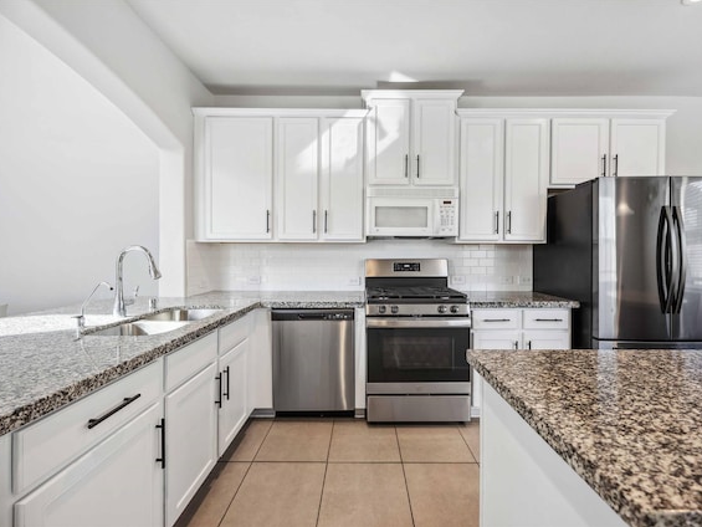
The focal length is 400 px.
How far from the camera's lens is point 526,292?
3541 millimetres

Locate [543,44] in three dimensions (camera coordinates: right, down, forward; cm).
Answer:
(131, -149, 268)

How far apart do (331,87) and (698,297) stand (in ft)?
10.3

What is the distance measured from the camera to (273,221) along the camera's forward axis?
3308 mm

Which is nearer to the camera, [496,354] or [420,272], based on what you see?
[496,354]

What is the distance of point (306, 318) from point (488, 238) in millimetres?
1637

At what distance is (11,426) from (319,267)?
2851 mm

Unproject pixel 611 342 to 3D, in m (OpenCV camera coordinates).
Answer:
(1.76, 0.53, 2.66)

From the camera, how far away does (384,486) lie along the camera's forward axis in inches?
86.3

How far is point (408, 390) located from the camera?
2941 mm

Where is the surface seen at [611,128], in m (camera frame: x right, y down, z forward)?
(2.14, -1.10, 3.21)

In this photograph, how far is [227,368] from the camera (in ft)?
8.02

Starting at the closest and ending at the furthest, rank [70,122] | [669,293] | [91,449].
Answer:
[91,449]
[669,293]
[70,122]

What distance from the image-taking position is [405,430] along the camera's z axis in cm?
289

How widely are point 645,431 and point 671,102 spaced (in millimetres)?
4098

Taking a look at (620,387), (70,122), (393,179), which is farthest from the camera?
(70,122)

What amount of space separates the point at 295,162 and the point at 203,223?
0.91m

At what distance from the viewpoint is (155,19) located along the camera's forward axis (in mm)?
2472

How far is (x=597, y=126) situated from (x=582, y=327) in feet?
5.46

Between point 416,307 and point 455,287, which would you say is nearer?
point 416,307

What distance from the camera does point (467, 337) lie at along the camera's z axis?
9.61ft

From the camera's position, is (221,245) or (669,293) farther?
(221,245)

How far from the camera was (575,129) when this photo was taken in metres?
3.22
